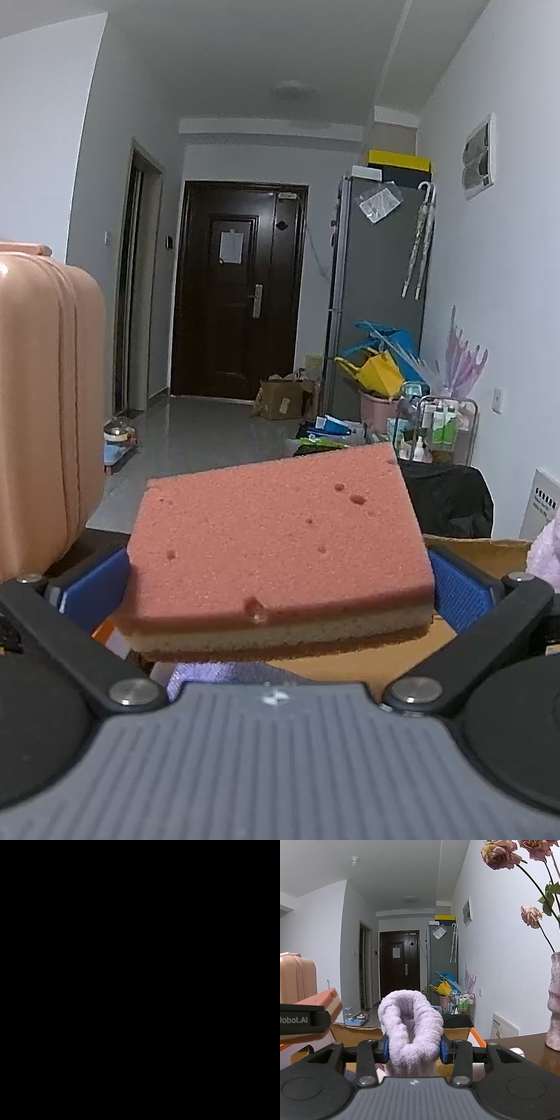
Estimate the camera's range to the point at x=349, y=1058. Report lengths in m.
Somewhere near 0.08 m.
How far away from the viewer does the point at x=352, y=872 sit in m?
2.17 m.
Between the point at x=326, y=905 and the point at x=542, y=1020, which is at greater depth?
The point at x=326, y=905 lies farther out.
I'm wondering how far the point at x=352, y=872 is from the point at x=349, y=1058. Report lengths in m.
Looks like 3.08 m.
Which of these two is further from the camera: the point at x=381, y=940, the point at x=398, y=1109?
It's the point at x=381, y=940.
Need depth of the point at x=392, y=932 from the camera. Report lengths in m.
It's about 4.62 m away.
